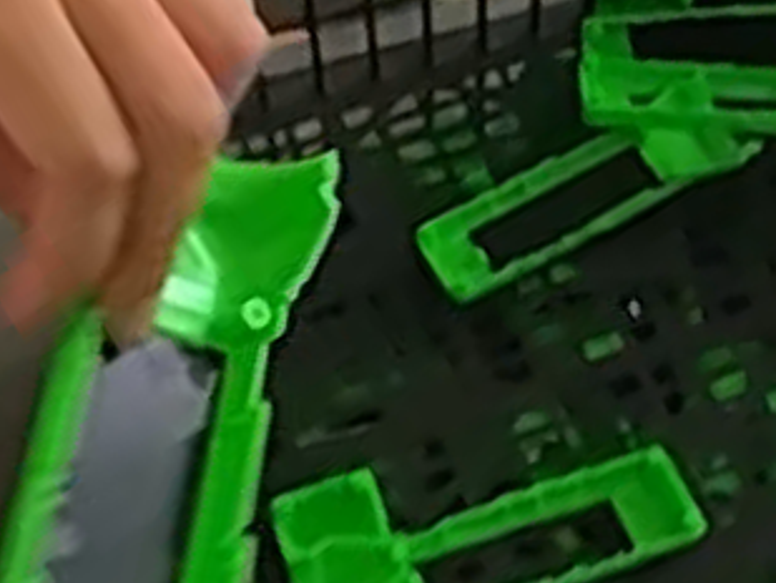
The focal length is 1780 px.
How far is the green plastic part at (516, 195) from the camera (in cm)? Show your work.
Opposite edges: (450, 297), (753, 140)
True size ≈ 15.9 cm
Apparent size = √((753 - 450)² + (297 - 140)²) = 341 px
Distance = focal length · true size / apparent size = 1780 · 15.9 / 341 = 83.0 cm
